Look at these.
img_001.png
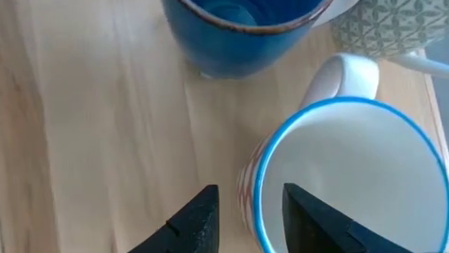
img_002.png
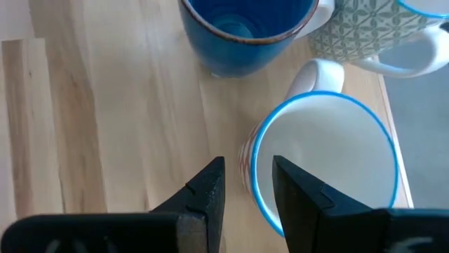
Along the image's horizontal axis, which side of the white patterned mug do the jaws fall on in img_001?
Left.

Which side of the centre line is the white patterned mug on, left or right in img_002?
Right.

